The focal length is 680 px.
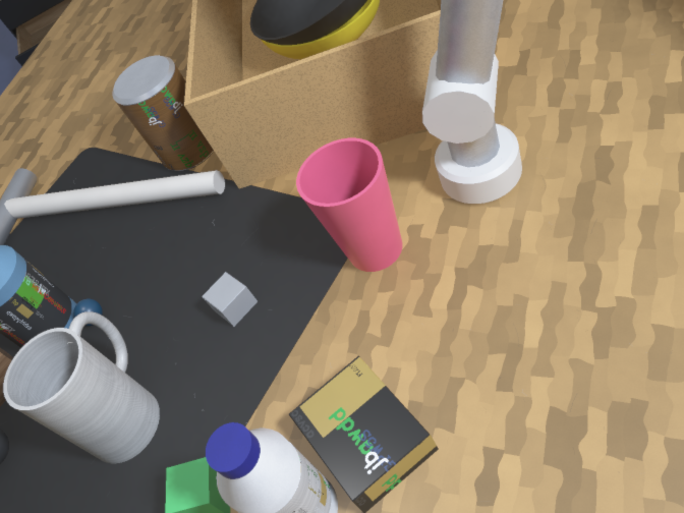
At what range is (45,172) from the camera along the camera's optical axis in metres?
0.859

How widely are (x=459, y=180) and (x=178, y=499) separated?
340mm

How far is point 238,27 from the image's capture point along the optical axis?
881mm

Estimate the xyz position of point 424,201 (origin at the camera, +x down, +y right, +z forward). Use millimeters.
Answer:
(-51, 76, 626)

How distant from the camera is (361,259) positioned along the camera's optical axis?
0.578 meters

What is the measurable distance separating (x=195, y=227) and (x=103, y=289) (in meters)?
0.115

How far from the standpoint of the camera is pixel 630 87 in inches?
24.66

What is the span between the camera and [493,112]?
1.698 ft

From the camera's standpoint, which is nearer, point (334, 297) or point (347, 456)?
point (347, 456)

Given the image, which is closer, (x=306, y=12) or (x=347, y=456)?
(x=347, y=456)

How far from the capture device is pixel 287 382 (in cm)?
55.8

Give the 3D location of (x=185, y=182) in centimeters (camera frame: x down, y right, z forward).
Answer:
(-7.8, -16.6, 71.4)

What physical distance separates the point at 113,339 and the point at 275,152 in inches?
9.55

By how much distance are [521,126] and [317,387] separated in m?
0.310

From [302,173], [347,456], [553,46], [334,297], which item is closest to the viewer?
[347,456]

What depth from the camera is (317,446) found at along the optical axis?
48.5 centimetres

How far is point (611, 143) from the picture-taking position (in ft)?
1.956
